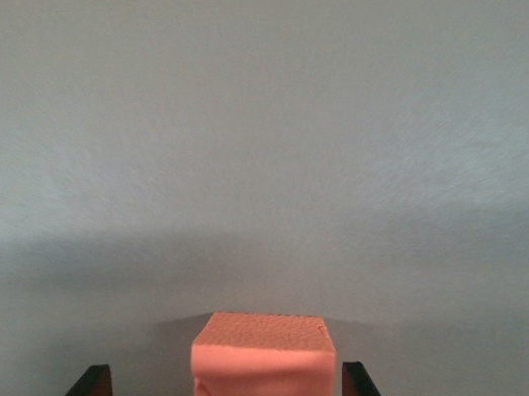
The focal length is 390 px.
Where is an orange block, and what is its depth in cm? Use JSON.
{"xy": [263, 367], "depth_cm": 14.9}
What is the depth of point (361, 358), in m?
0.19
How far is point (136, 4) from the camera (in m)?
0.19
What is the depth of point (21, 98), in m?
0.20
